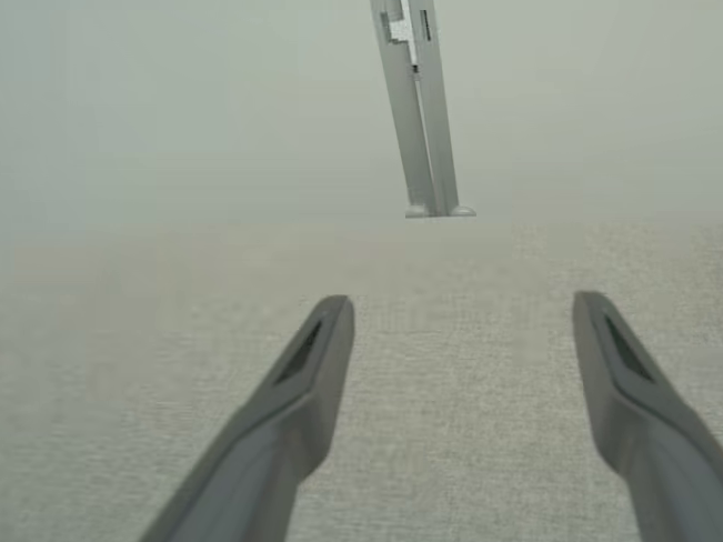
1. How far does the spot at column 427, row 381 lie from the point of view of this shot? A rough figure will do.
About 28 cm
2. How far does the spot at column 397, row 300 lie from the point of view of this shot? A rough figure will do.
About 35 cm
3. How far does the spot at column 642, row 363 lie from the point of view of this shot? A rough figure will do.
About 8 cm
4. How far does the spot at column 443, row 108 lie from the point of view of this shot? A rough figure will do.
About 72 cm
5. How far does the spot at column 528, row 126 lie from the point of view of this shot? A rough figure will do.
About 69 cm
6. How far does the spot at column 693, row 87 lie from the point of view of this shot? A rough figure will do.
About 60 cm
